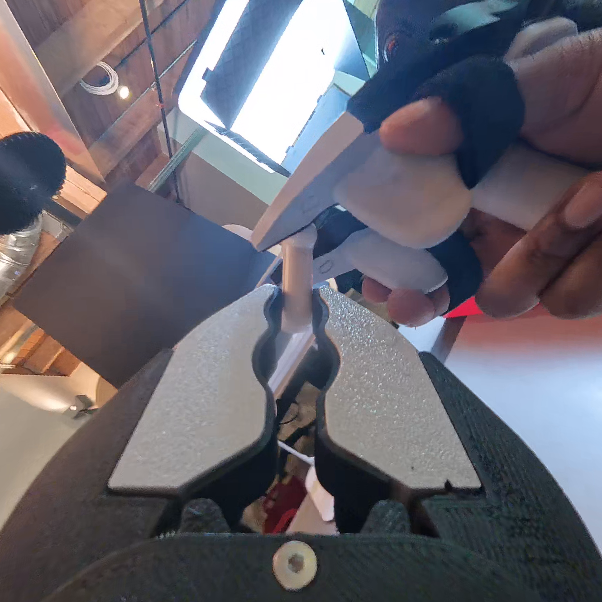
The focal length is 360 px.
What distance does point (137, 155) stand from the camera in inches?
193.63

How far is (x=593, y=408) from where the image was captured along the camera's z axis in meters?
0.25

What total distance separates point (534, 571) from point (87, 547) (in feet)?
0.22

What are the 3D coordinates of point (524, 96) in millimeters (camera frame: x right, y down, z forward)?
(69, -63, 116)

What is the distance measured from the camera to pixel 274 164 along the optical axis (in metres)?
0.58

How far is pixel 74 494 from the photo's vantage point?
60 millimetres

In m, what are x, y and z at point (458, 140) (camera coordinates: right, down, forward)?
(0.050, -0.050, 0.118)

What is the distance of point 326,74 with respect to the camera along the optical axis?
2.128 feet

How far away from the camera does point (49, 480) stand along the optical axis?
62 mm

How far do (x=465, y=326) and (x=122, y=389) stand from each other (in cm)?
45.0

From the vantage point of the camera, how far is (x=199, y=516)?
5.7 cm

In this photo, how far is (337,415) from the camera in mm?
76

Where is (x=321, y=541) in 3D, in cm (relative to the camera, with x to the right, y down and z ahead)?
(0.3, 3.5, 5.1)

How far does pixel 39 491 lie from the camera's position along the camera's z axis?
6.0 cm
